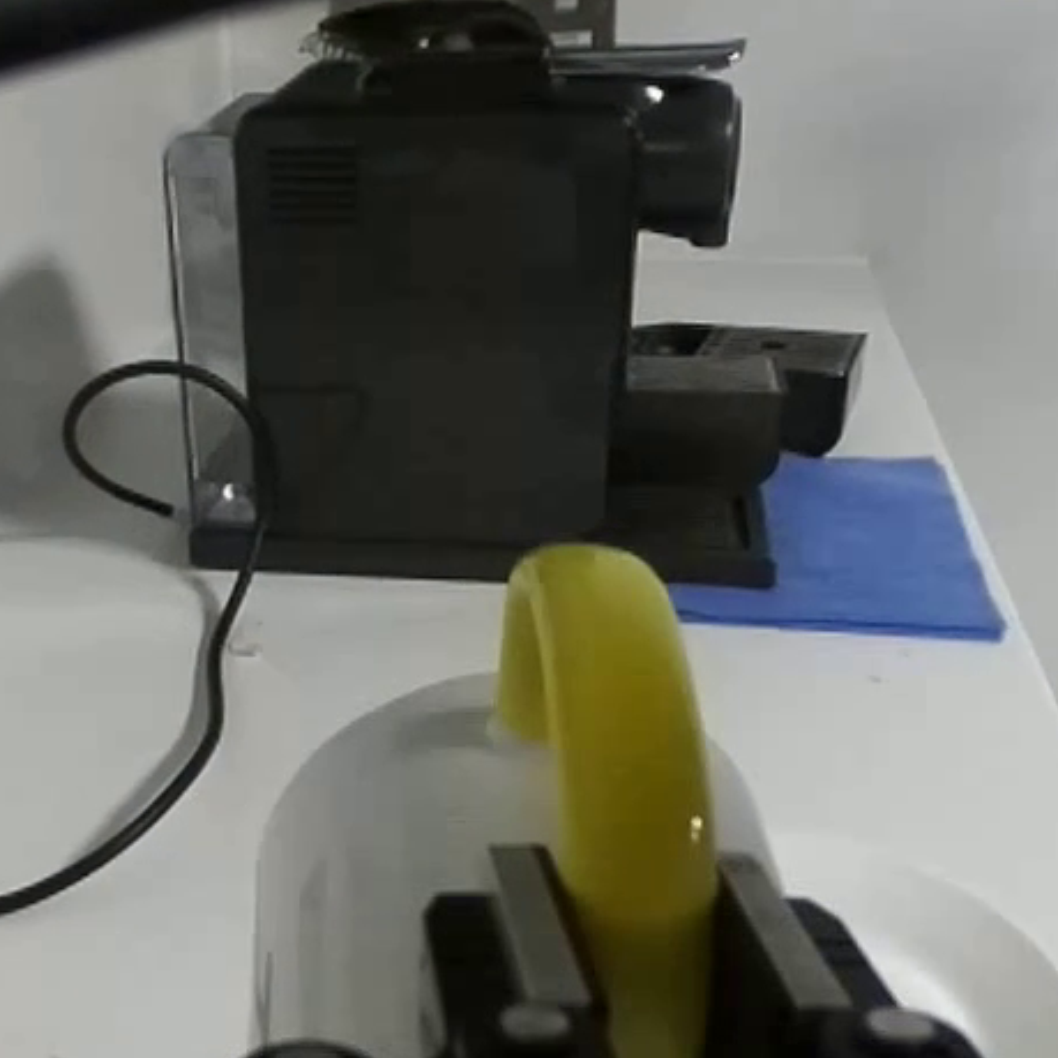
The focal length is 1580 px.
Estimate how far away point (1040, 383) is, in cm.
139.2
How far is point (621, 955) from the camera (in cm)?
15.2
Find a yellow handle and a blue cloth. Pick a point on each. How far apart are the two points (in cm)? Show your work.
Yellow handle: at (598, 690), depth ≈ 15.9 cm
Blue cloth: at (863, 510), depth ≈ 90.3 cm
Gap in the image plane ≈ 31.8 cm
Depth gap = 90.3 − 15.9 = 74.4 cm
Total distance = √(gap in the image plane² + depth gap²) = √(31.8² + 74.4²) = 80.9 cm
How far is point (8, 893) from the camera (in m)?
0.61
